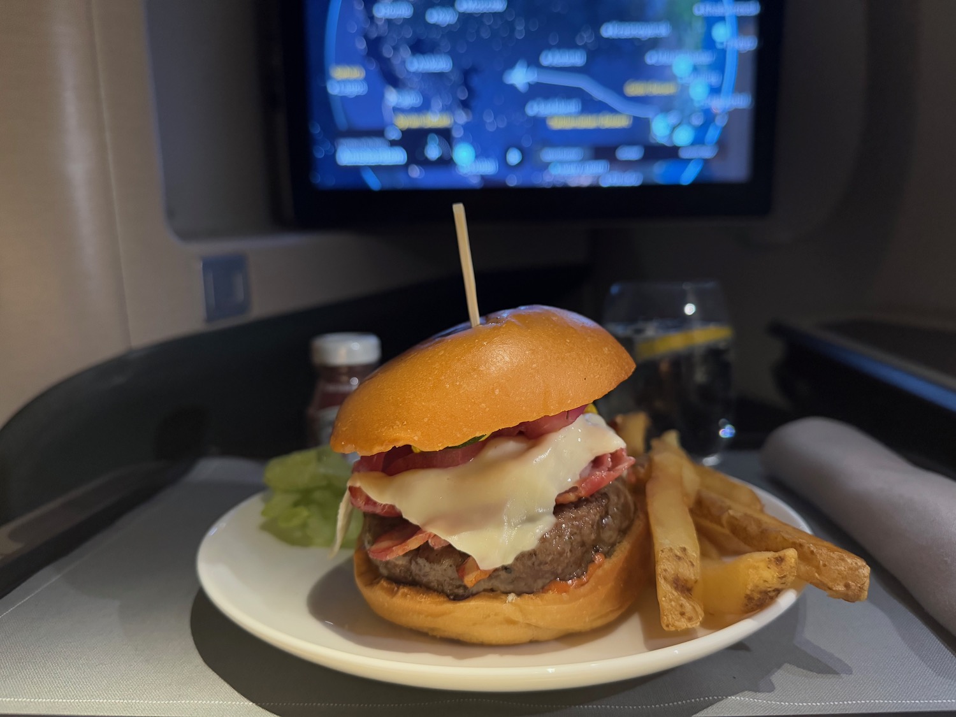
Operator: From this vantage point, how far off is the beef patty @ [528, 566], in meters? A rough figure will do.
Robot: 0.30 meters.
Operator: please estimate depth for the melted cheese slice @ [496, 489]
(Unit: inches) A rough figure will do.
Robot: 12 inches.
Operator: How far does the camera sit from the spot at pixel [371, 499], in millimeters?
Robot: 323 millimeters.
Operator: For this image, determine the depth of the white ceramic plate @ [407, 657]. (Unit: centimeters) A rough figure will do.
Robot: 29 centimeters.
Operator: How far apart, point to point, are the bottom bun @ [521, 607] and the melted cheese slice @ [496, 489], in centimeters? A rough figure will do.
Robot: 4 centimeters.
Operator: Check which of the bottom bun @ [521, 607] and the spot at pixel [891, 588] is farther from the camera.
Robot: The spot at pixel [891, 588].
